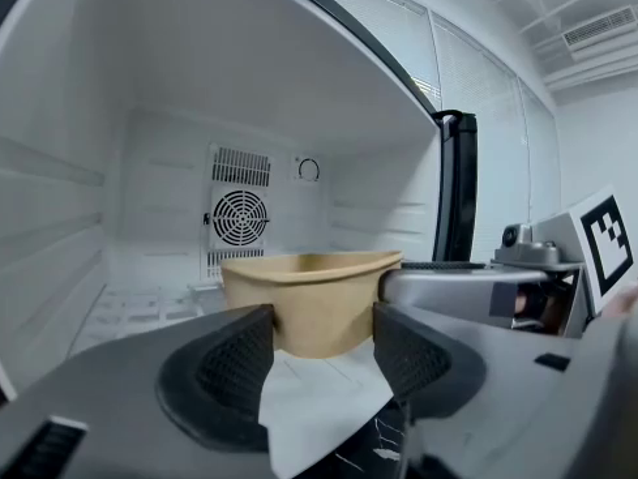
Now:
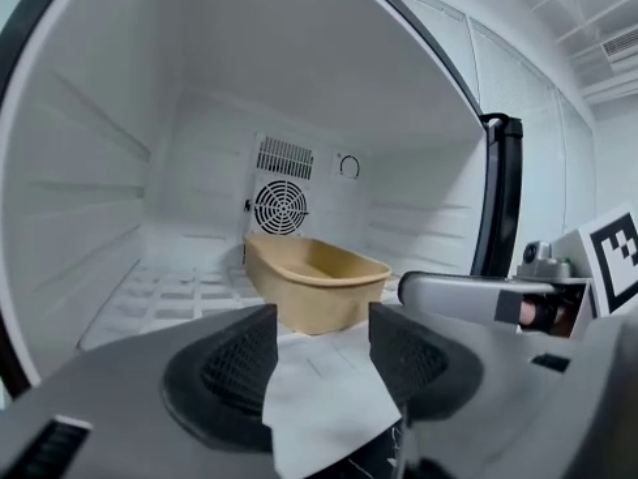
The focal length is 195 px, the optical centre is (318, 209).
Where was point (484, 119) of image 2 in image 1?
[438, 116]
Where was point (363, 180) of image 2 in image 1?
[323, 182]
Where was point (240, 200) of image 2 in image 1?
[198, 214]
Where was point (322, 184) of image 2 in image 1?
[282, 190]
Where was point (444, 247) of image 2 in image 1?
[403, 243]
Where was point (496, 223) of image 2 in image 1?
[454, 215]
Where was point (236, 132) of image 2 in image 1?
[189, 146]
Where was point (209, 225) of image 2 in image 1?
[170, 242]
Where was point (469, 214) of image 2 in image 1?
[425, 211]
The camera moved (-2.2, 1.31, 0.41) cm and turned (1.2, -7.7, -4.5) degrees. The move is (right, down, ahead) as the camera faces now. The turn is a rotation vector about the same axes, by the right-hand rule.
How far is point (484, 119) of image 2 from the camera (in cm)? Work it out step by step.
Match in image 1: (438, 116)
Lens distortion: too large to triangulate
Depth by eye: about 20.6 cm
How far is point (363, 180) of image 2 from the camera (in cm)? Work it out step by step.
Match in image 1: (323, 182)
Lens distortion: small
Corrected for the turn = (323, 182) rotated by (-1.2, 7.7, 4.5) degrees = (351, 187)
Disparity in x = 351 - 363 = -12 px
Pixels from centre = 351 - 318 = 33 px
Depth = (focal length * move right - pixels from centre * move ahead) / disparity = (195 * (-2.2) - 33 * 0.41) / (-12) = (-429 - 13.53) / (-12) = -442.53 / (-12) = 36.9 cm
